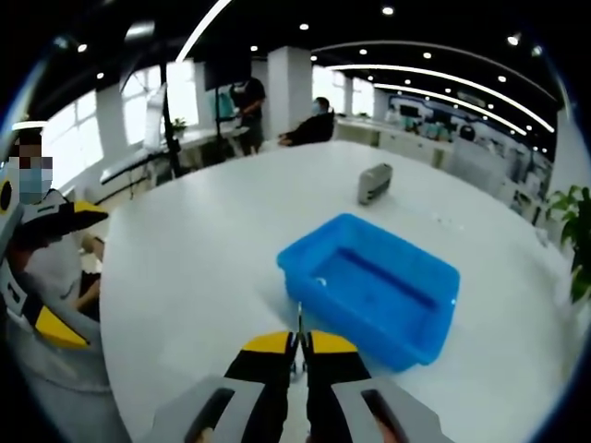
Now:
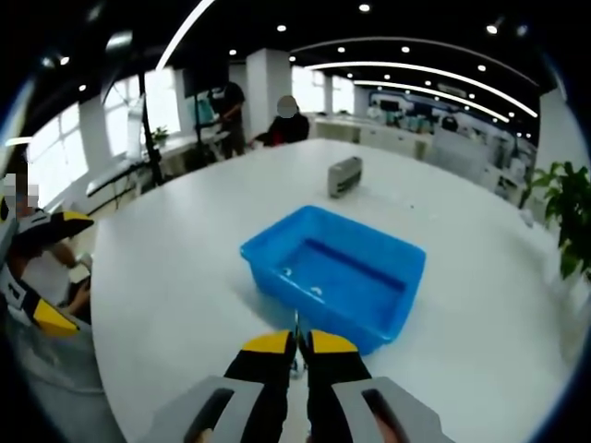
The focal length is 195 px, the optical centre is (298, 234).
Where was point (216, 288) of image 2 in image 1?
[244, 296]
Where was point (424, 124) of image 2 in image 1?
[442, 131]
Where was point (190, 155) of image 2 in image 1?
[208, 148]
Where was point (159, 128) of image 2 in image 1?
[177, 120]
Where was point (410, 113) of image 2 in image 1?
[429, 120]
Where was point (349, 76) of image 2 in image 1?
[370, 78]
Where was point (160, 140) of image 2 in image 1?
[178, 131]
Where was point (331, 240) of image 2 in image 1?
[366, 251]
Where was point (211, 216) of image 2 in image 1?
[235, 215]
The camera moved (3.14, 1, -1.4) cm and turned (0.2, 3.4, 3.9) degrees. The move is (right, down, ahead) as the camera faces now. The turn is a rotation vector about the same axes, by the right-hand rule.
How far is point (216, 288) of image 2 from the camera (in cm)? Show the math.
Match in image 1: (244, 296)
Lens distortion: too large to triangulate
Depth by eye ≈ 21.9 cm
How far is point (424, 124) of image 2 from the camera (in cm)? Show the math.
Match in image 1: (442, 131)
Lens distortion: too large to triangulate
Depth by eye ≈ 347.5 cm
